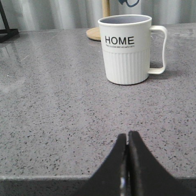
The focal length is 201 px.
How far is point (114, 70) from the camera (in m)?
0.321
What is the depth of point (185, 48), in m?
0.483
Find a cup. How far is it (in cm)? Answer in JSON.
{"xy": [127, 48], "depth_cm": 29.8}
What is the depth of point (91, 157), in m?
0.201
